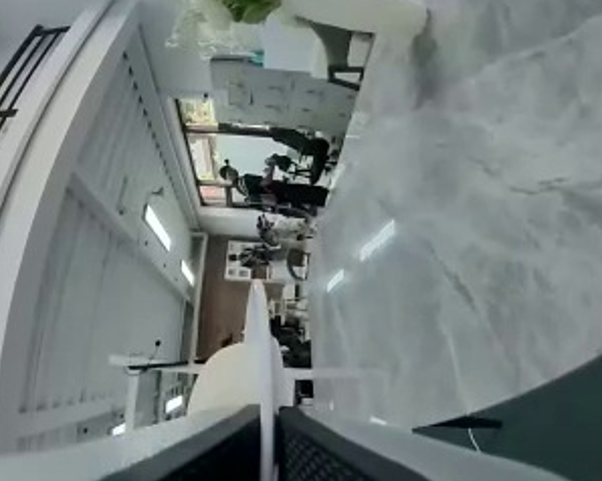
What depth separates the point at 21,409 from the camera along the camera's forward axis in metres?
1.525

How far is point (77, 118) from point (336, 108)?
2652 mm

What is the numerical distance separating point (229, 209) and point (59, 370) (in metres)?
3.544

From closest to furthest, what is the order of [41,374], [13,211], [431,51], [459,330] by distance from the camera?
[459,330] → [431,51] → [13,211] → [41,374]

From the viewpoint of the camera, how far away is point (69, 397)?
7.145ft

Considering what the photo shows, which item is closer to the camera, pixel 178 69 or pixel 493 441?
pixel 493 441

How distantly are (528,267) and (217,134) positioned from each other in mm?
5022

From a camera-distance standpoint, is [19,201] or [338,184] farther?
[19,201]

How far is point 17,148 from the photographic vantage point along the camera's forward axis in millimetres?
1547

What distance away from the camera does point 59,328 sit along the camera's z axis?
212.2 centimetres

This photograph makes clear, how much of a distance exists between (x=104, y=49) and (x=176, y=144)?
2.427 meters

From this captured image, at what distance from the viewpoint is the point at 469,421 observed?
950 mm

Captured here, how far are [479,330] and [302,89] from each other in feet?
11.163

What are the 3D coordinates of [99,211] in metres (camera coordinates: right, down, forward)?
(-1.955, -0.310, 2.623)

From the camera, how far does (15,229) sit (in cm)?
144.6

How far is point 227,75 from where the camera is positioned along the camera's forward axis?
3010 millimetres

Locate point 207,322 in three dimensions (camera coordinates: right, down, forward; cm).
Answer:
(-156.1, 136.4, 481.4)

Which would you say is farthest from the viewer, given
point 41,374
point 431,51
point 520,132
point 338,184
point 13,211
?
point 41,374

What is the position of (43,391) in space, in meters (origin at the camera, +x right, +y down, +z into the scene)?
(-2.084, 1.212, 1.815)

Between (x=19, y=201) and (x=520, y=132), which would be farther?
(x=19, y=201)

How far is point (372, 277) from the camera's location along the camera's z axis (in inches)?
22.66

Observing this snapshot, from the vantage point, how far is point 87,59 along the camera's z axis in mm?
2044

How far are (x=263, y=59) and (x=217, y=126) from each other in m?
2.005
